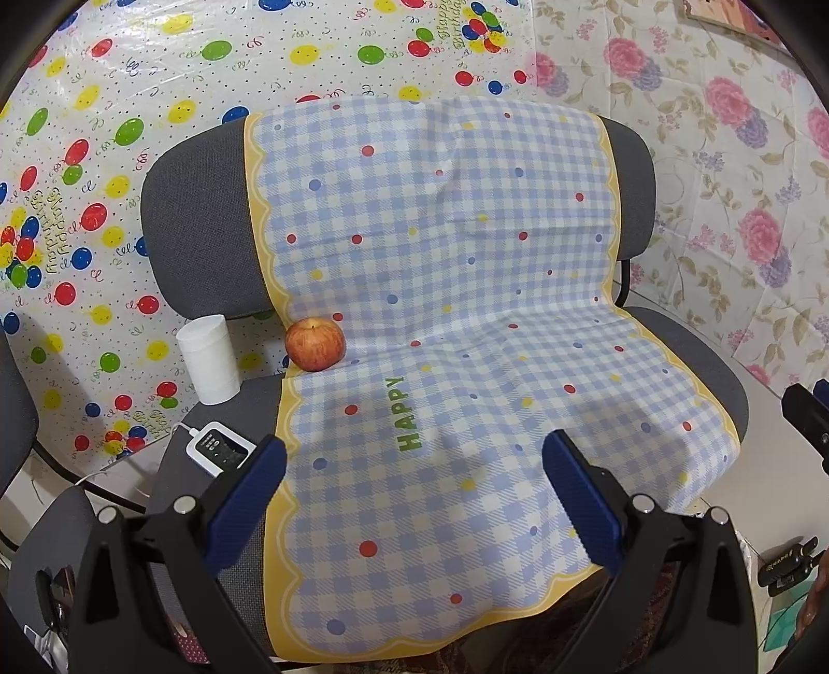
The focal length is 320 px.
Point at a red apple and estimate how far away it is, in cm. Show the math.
Location: (315, 345)
Edge pixels: (287, 353), (343, 334)
Apparent size = sqrt((343 - 287)^2 + (353 - 334)^2) = 59 px
Real size: about 8.0 cm
Depth = focal length * real size / apparent size = 320 * 8.0 / 59 = 43.4 cm
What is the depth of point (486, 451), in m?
0.291
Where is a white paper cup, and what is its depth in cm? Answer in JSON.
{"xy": [209, 359], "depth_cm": 34.7}
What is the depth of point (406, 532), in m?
0.240
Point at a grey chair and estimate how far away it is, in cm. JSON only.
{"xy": [197, 223], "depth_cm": 32.3}
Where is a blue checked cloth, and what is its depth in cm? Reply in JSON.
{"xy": [467, 322], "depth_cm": 49.9}
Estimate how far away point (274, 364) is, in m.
0.632
